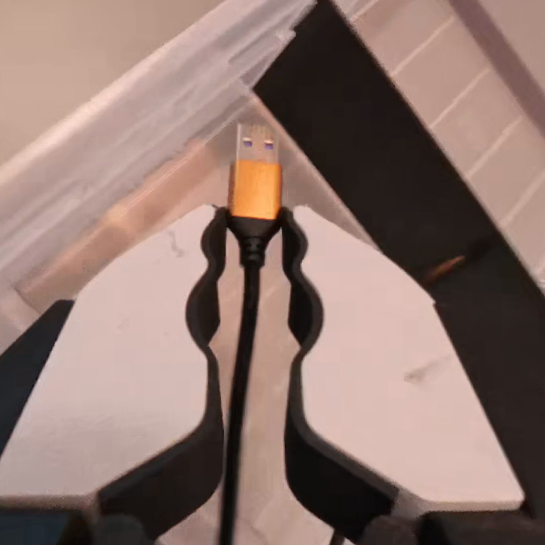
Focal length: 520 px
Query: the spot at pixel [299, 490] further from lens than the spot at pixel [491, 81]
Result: No
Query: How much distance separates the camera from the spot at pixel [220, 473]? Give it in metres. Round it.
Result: Roughly 0.08 metres
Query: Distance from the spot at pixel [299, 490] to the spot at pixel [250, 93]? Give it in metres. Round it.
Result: Roughly 0.19 metres
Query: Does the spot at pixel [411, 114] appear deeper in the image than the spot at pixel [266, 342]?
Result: No
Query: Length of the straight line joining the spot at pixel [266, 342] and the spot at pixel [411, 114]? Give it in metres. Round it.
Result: Roughly 0.12 metres
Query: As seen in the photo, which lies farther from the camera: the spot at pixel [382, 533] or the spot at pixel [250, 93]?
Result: The spot at pixel [250, 93]
